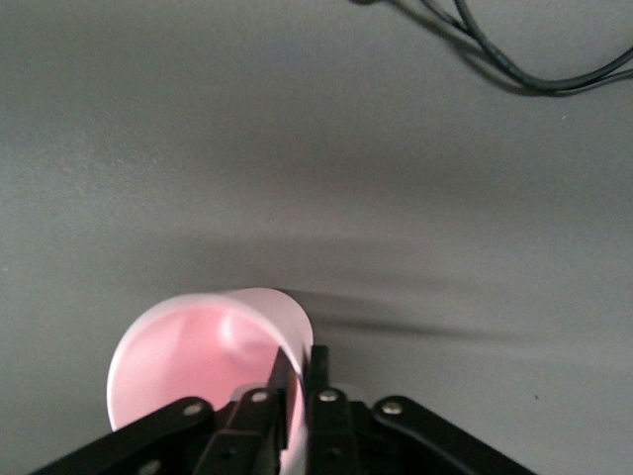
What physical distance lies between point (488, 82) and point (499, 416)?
7.24 inches

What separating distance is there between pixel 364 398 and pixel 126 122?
0.212m

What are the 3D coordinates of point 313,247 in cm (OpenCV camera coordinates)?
(-0.4, 0.5, 21.7)

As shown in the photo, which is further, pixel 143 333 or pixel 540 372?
pixel 540 372

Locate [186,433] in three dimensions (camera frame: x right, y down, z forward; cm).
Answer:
(-3.6, 5.3, 10.3)

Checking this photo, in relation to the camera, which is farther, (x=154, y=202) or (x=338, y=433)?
(x=154, y=202)

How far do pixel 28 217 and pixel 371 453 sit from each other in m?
0.239

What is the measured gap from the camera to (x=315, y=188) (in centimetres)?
21.4

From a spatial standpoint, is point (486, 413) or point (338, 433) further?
point (486, 413)

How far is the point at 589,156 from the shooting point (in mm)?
201

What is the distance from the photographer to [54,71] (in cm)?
22.3

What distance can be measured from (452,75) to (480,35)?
2.2 cm

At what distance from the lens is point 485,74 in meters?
0.203

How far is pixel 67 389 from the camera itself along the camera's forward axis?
0.772 feet

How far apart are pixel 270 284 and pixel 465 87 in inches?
5.99

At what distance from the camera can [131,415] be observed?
150 millimetres

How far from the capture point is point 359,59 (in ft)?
0.682

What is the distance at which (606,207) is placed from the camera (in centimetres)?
20.2

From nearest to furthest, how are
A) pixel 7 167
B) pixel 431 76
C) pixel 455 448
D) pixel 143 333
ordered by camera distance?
pixel 455 448 < pixel 143 333 < pixel 431 76 < pixel 7 167

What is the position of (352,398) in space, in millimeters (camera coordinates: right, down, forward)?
(19, 91, 219)

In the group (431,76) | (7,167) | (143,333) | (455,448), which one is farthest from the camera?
(7,167)

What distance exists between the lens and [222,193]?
219 mm

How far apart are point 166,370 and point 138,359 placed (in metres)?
0.020
